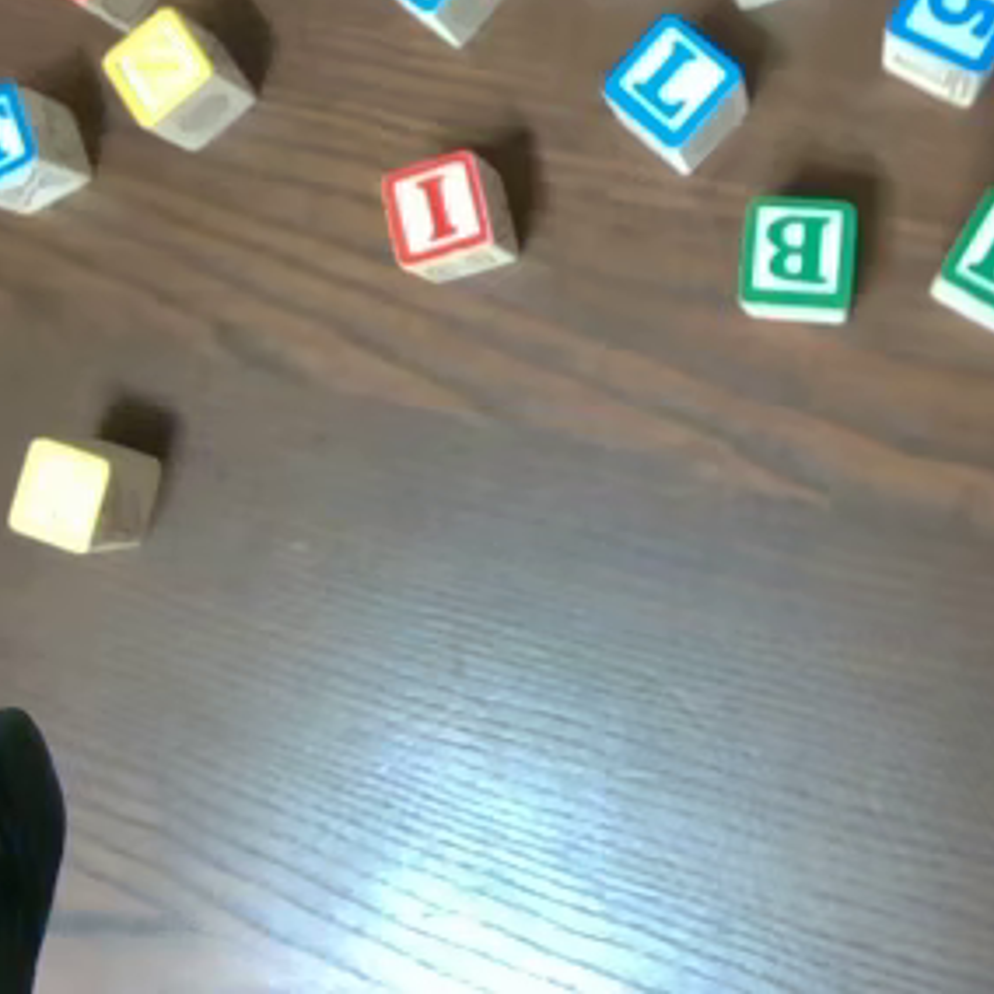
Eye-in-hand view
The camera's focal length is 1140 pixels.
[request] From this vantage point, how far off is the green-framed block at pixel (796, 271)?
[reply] 12.3 inches
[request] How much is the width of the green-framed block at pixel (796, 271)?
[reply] 1.2 inches
